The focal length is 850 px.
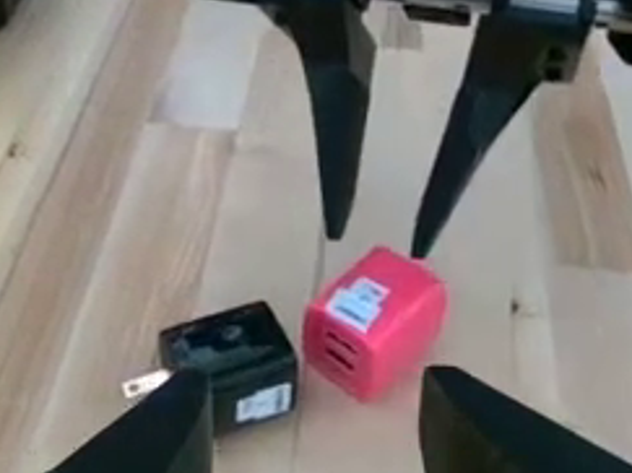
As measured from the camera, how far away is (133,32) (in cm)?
46.3

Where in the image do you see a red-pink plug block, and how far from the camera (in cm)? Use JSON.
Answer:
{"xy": [370, 326], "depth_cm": 27.8}

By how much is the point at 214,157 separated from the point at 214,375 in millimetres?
152

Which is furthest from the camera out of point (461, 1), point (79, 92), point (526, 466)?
point (79, 92)

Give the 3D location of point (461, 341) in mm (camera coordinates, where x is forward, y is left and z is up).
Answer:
(318, -53, -39)

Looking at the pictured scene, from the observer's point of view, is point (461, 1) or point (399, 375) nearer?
point (461, 1)

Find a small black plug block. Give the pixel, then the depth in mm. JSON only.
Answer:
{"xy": [235, 362], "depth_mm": 265}

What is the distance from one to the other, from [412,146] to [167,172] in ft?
0.38

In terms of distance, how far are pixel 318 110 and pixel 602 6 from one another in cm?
8.7

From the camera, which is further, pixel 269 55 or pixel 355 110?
pixel 269 55

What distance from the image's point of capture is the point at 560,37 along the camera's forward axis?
9.46 inches

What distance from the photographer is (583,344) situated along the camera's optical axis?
1.050 feet

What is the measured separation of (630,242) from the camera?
0.36 m

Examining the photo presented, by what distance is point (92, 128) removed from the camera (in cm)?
39.9

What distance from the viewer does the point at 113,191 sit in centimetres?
36.9

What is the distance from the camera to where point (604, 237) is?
36.3 cm

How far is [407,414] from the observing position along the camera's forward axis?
0.960 feet

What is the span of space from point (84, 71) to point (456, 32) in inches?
8.04

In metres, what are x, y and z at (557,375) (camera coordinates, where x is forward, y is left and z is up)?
(0.308, -0.086, -0.050)
